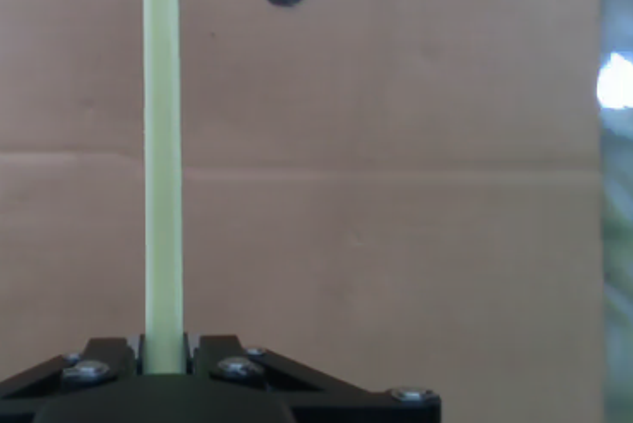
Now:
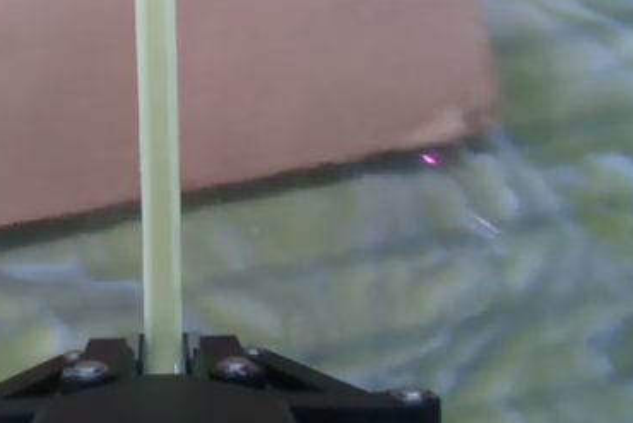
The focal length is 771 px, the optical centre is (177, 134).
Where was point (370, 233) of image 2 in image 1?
hidden
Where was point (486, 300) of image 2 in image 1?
out of view
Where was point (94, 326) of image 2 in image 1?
hidden
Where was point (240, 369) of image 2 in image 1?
on the gripper
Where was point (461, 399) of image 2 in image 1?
out of view
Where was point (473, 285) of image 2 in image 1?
out of view
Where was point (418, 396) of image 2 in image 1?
on the gripper
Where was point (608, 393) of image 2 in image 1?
out of view
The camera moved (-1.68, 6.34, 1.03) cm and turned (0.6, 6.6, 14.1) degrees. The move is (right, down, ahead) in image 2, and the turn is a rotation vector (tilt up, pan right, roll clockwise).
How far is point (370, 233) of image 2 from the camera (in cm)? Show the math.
Match in image 1: hidden, so can't triangulate
Estimated depth ≈ 34.7 cm
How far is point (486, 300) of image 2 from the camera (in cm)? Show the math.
Match in image 1: out of view, so can't triangulate
Estimated depth ≈ 35.1 cm
